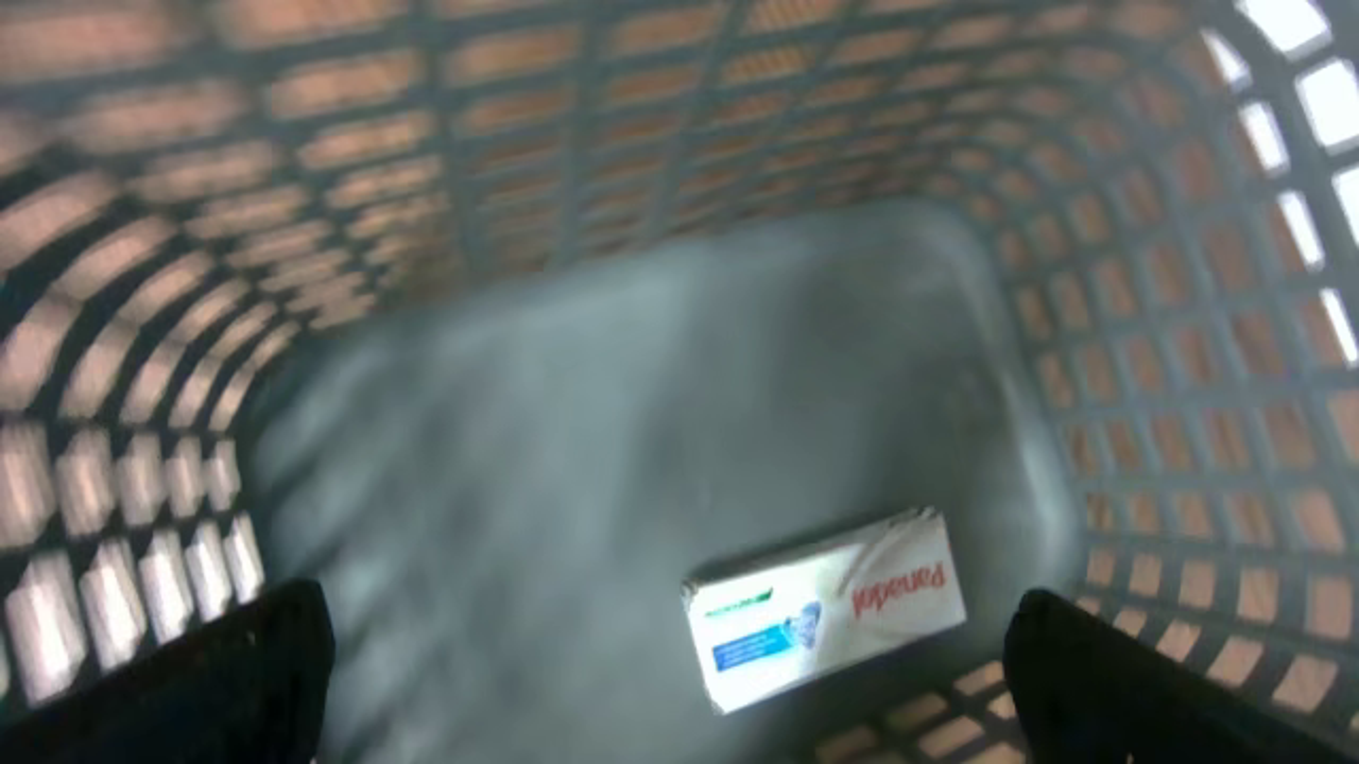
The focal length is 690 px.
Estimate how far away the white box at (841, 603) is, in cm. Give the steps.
Physical span: about 12.8 cm
Opposite edges: (696, 651), (955, 567)
Apparent span = sqrt((955 - 696)^2 + (651 - 567)^2) = 272 px
Distance = focal length * physical span / apparent span = 690 * 12.8 / 272 = 32.5 cm
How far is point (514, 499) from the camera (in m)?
0.297
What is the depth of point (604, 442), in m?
0.309
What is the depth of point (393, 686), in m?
0.277
